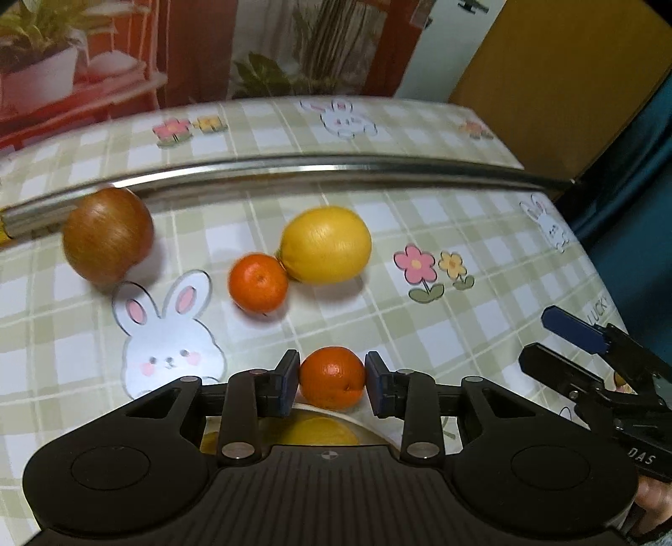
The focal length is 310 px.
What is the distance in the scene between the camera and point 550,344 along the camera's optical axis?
0.263m

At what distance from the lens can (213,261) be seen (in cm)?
21.5

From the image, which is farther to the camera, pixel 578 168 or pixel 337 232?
pixel 578 168

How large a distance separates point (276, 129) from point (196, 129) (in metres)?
0.087

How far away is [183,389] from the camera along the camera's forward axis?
8.6 cm

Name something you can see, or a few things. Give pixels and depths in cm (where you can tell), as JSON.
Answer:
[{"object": "checked cloth", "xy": [482, 336], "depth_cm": 24.6}, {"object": "tangerine", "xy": [331, 376], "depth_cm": 13.1}, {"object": "white plate", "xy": [370, 428]}, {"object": "metal rod", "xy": [336, 166], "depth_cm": 26.0}, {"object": "onion", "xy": [108, 234], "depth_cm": 15.1}, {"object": "lemon", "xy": [325, 245], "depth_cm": 19.2}]

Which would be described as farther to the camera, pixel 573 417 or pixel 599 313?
pixel 599 313

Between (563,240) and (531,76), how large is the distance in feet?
1.007

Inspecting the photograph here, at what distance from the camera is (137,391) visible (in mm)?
159

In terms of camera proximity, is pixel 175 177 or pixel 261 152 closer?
pixel 175 177

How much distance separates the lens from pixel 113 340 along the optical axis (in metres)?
0.168

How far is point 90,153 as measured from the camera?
0.232 meters

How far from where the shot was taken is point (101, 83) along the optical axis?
320mm

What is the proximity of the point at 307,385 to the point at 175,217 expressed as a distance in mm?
172

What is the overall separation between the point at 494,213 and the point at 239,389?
0.351 m

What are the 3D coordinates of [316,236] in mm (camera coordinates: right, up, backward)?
(-9, 28, -190)

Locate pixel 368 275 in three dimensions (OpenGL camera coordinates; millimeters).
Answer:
(30, 6, -244)

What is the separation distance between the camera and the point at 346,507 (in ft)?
0.149
